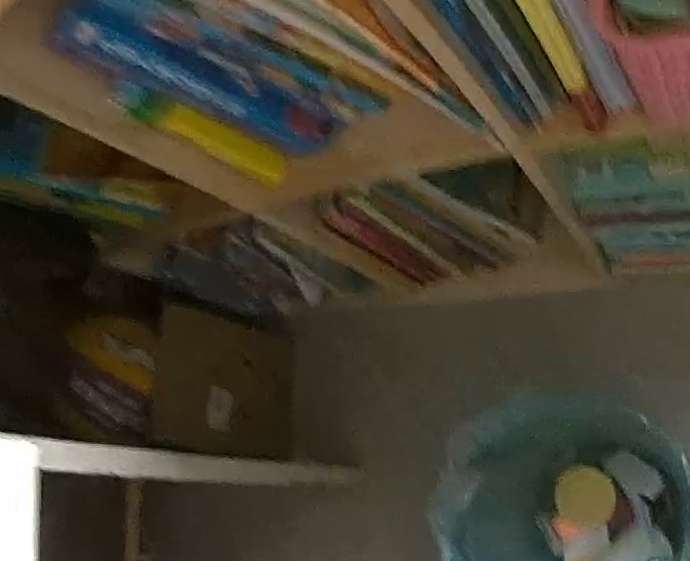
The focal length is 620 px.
Q1. Distance, the surface at (527,348) to the surface at (261,518) in meters? Digits only.
A1. 0.521

Q2. Would you say the surface at (261,518) or the surface at (556,236) is farther from the camera?
A2. surface at (261,518)

Q3. Please report the distance between the lens and the surface at (456,556). I need it in meters. Digits only.
A3. 0.527

Q4. The surface at (371,295): less than 2 meters from camera? True or false?
A4. true

Q5. how far away is the surface at (556,236) from the surface at (73,193)
I need it in meters. Digits only.
A5. 0.629

Q6. i need the depth for the surface at (174,231)
I need it in meters. Digits only.
A6. 0.723

